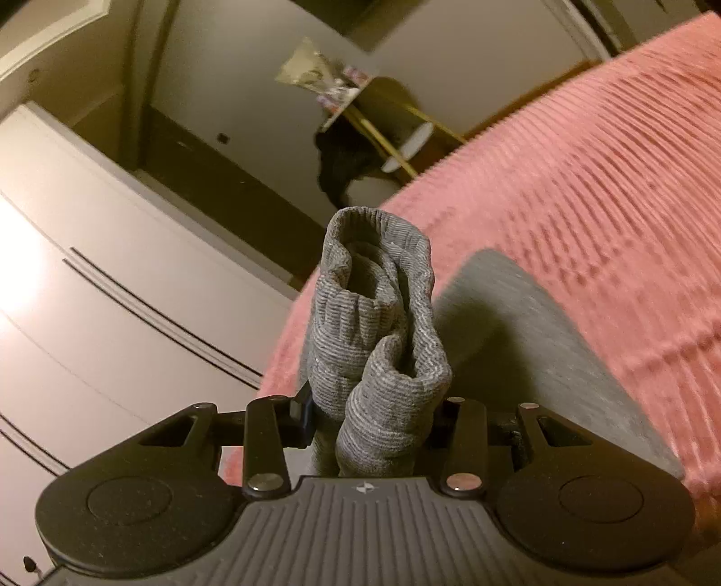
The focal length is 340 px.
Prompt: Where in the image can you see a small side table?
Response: (383, 117)

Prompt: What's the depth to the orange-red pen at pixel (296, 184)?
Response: Not in view

